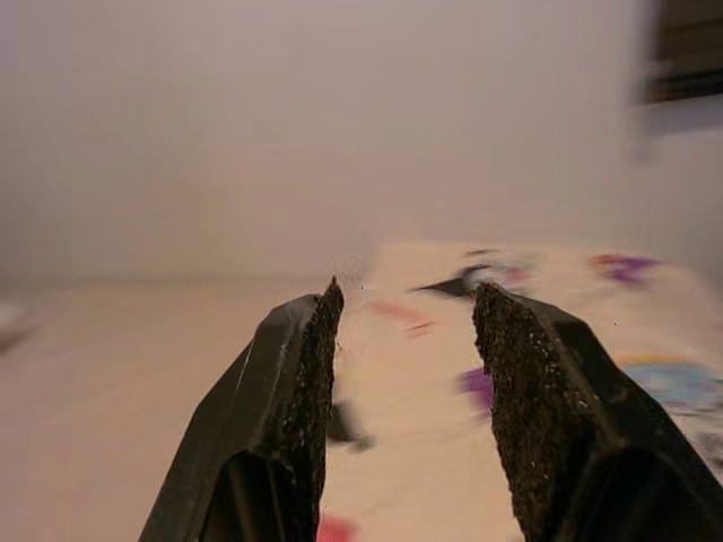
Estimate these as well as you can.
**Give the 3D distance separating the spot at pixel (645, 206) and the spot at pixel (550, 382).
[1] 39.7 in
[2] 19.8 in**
1

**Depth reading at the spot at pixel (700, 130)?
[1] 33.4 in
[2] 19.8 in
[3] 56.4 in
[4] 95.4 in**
1

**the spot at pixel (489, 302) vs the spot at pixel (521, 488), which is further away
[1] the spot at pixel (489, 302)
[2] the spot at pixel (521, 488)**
1

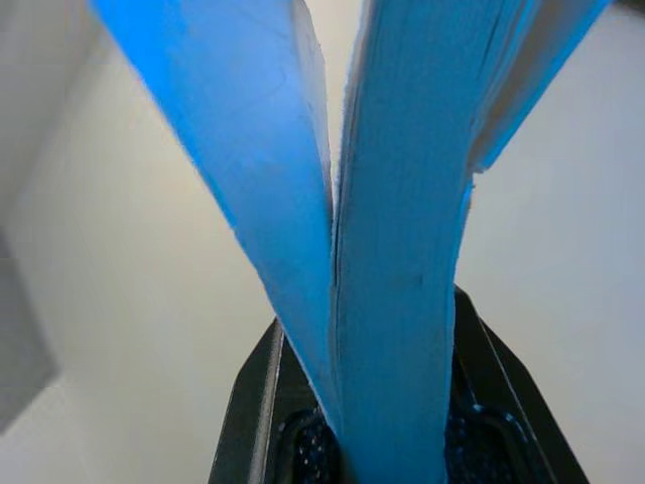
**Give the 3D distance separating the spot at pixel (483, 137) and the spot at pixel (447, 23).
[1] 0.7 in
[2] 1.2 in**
1

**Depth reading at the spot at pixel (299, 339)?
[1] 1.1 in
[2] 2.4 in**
2

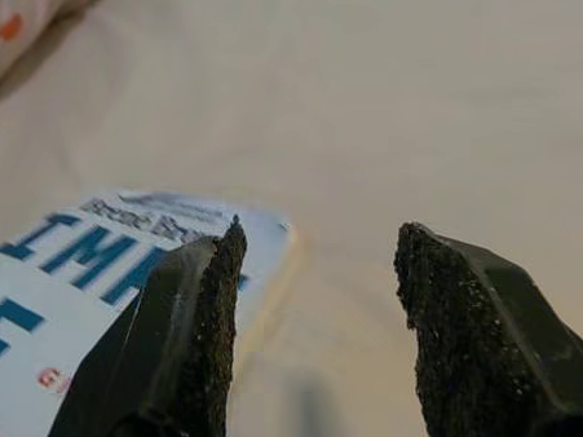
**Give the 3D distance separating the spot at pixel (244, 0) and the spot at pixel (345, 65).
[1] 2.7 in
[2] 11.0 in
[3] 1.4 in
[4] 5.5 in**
4

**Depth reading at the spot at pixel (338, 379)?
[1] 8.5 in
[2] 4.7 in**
1

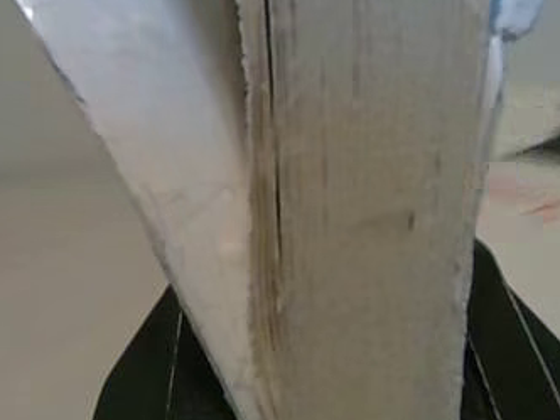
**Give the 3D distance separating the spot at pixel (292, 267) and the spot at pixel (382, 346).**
0.4 in

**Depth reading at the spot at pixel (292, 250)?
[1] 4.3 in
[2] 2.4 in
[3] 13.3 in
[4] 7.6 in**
2

